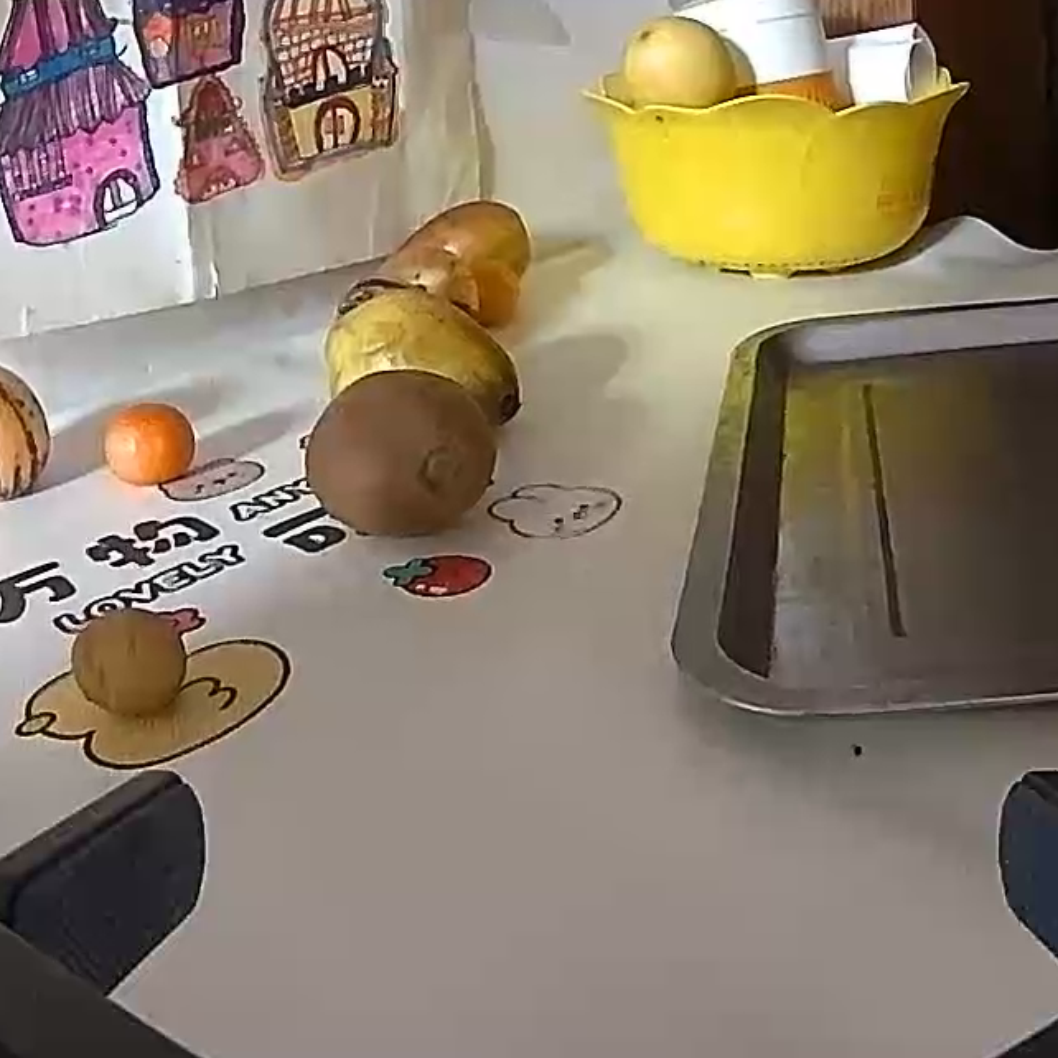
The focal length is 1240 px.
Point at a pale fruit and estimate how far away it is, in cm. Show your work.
Pixel: (673, 68)
Opposite edges: (623, 62), (745, 62)
Span in the image = 745 - 623 = 122 px
Real span ≈ 6.0 cm
Distance = focal length * real span / span in the image = 1240 * 6.0 / 122 = 61.0 cm
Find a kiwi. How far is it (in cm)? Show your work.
Pixel: (399, 462)
Opposite edges: (308, 454), (495, 454)
Span in the image = 495 - 308 = 187 px
Real span ≈ 5.7 cm
Distance = focal length * real span / span in the image = 1240 * 5.7 / 187 = 37.8 cm
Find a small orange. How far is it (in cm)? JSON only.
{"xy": [152, 440], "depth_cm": 42.1}
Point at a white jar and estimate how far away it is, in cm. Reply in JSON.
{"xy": [765, 9], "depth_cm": 59.5}
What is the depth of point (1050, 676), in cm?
26.3
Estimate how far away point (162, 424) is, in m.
0.423
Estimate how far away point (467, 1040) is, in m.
0.192
